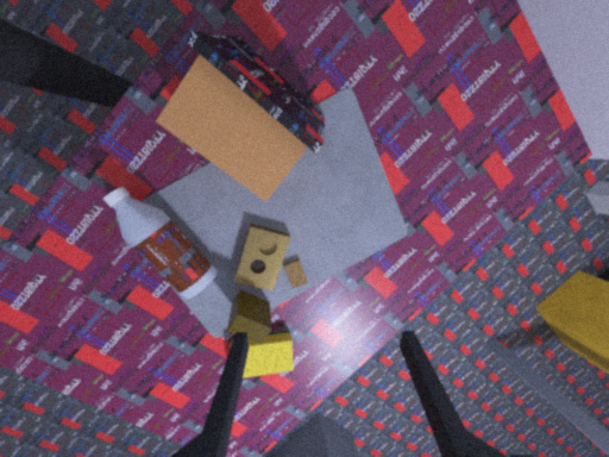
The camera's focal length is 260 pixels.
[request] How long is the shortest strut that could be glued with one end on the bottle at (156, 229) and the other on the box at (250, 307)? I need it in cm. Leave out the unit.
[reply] 6.1
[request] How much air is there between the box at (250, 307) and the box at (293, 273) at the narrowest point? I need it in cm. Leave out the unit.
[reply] 5.2
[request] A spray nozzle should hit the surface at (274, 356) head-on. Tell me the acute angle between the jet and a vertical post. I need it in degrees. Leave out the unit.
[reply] 0
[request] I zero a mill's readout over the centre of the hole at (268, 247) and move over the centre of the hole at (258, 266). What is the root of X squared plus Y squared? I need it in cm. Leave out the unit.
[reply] 4.0
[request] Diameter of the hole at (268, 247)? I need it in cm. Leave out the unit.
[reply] 3.0
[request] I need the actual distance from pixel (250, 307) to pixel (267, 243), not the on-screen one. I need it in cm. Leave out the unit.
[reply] 11.2
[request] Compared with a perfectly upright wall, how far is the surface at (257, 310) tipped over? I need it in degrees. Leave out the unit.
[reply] 0
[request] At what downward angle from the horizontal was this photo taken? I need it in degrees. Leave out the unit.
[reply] 70
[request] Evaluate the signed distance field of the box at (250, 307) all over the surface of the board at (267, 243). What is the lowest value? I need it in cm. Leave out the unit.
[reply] 2.0
